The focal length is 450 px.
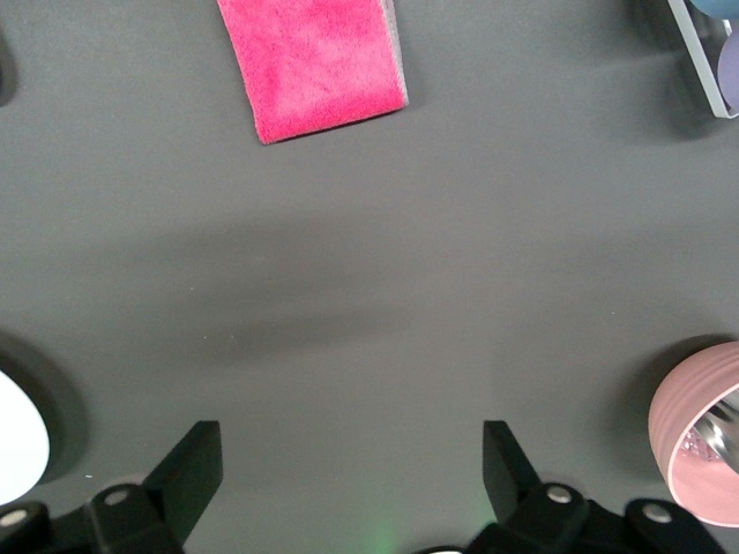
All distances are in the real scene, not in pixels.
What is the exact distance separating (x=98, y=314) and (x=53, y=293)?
0.141ft

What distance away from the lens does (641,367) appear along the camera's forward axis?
1.531ft

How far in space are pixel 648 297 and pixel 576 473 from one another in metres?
0.23

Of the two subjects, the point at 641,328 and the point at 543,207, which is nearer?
the point at 543,207

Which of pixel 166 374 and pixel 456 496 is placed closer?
pixel 166 374

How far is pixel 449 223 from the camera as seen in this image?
39.9cm

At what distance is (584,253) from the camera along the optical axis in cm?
41.4

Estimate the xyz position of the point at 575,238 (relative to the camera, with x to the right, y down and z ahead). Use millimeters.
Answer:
(185, -37, 408)

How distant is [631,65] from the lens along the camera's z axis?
1.157 ft

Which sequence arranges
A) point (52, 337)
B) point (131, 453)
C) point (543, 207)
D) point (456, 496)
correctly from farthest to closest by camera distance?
point (456, 496) > point (131, 453) > point (52, 337) > point (543, 207)

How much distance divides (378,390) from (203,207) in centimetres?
24.9

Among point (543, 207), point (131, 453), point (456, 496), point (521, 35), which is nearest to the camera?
point (521, 35)

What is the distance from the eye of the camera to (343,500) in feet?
1.74

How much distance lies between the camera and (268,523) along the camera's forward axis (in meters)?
0.54

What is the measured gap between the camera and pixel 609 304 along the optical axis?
0.44m

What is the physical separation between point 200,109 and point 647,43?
0.36 meters

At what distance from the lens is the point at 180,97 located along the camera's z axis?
13.88 inches

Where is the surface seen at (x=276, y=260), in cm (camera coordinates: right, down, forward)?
(-8.8, -1.7, 40.9)

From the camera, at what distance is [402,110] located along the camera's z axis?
0.36 meters

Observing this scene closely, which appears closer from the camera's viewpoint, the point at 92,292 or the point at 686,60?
the point at 686,60

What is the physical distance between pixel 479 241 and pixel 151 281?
1.000ft

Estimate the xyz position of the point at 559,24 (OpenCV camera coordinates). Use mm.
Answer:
(143, -195, 340)

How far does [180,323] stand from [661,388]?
478 mm
